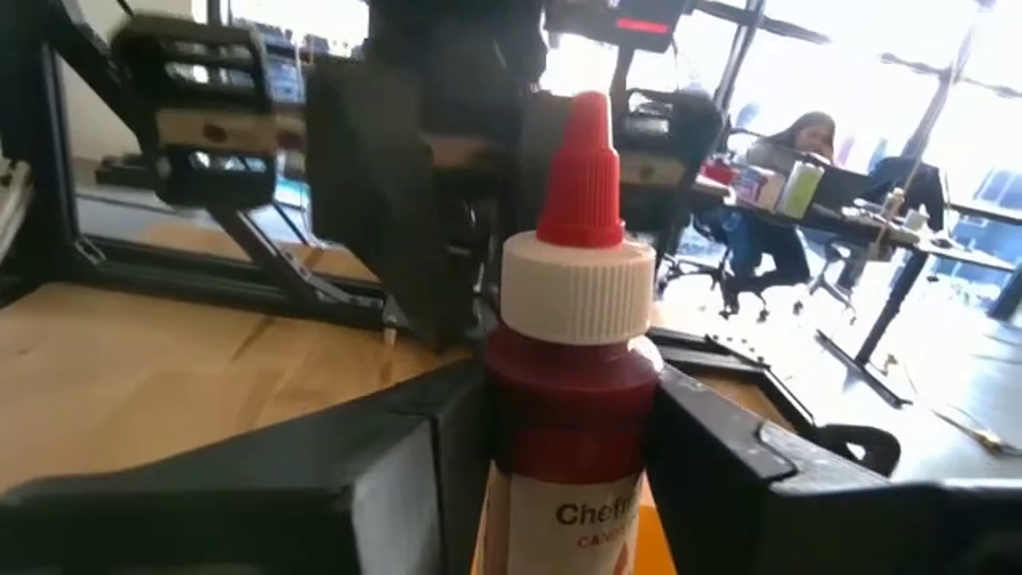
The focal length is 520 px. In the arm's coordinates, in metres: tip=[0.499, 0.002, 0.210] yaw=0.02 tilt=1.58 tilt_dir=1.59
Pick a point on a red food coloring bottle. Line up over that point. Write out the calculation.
Red food coloring bottle: pixel (570, 376)
Where the gripper would land: below the image
Error right in the image ~ -0.005 m
Error up in the image ~ -0.023 m (measured parallel to the ground, though from here the point appears above the landing spot)
Image right, in the arm's axes = (cos(yaw), sin(yaw)) = (cos(0.02), sin(0.02)) = (1.000, 0.020)
Image up, in the arm's axes = (-sin(yaw), cos(yaw)) = (-0.020, 1.000)
Move = error right * image right + error up * image up = -0.005 * (1.000, 0.020) + (-0.023) * (-0.020, 1.000) = (-0.005, -0.023) m
New position = tip + move = (0.499, 0.002) + (-0.005, -0.023) = (0.494, -0.021) m
Length of the move = sqrt((-0.005)**2 + (-0.023)**2) = 0.024 m
Lined up already (within 0.02 m)? 0.024 >= 0.02, so no
